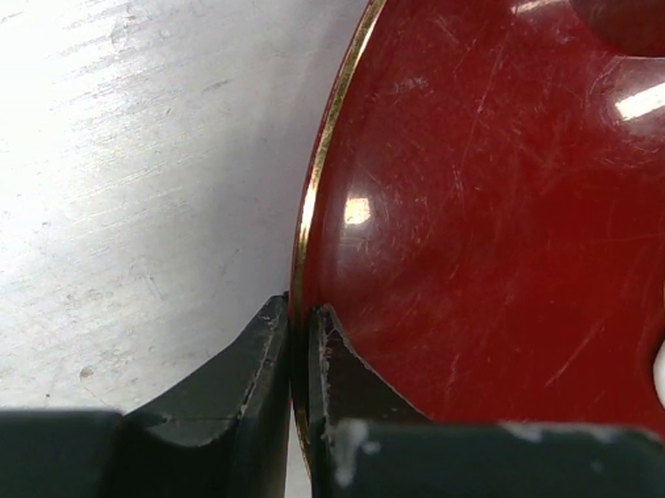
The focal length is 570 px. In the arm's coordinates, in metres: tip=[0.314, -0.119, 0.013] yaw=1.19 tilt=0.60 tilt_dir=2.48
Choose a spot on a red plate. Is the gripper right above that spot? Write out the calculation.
Red plate: at (551, 176)
Spot straight below the gripper: (299, 306)
Gap right in the picture ≈ 0.067 m
Gap up in the picture ≈ 0.033 m
Picture right, in the arm's axes = (cos(yaw), sin(yaw)) = (cos(1.19), sin(1.19)) = (0.372, 0.928)
Picture up, in the arm's axes = (-sin(yaw), cos(yaw)) = (-0.928, 0.372)
Move = gap right · picture right + gap up · picture up = 0.067 · (0.372, 0.928) + 0.033 · (-0.928, 0.372) = (-0.006, 0.074) m
Goal = tip + move = (0.314, -0.119) + (-0.006, 0.074) = (0.308, -0.045) m
Length of the move = √((-0.006)² + 0.074²) = 0.074 m
Lined up (within 0.02 m)? 0.074 ≥ 0.02, so no
